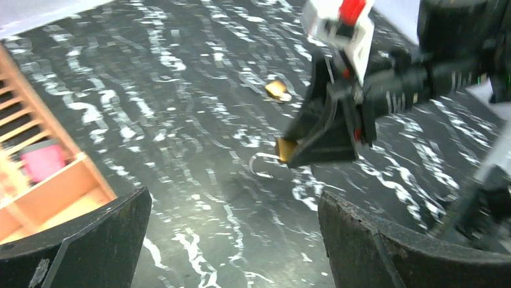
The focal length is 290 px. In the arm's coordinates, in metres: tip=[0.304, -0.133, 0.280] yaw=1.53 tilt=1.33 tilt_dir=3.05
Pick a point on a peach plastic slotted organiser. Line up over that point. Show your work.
Peach plastic slotted organiser: at (14, 207)
Going straight down, the gripper lands at: (190, 256)
Offset right in the image ≈ -0.184 m
Offset up in the image ≈ 0.030 m
Image right, in the arm's axes = (cos(yaw), sin(yaw)) = (cos(1.53), sin(1.53)) = (0.041, 0.999)
Image up, in the arm's axes = (-sin(yaw), cos(yaw)) = (-0.999, 0.041)
Move = offset right × image right + offset up × image up = -0.184 × (0.041, 0.999) + 0.030 × (-0.999, 0.041) = (-0.038, -0.183) m
New position = tip + move = (0.304, -0.133) + (-0.038, -0.183) = (0.266, -0.316) m
Distance to move = √((-0.038)² + (-0.183)²) = 0.187 m
Lined up before moving (within 0.02 m)? 0.187 ≥ 0.02, so no
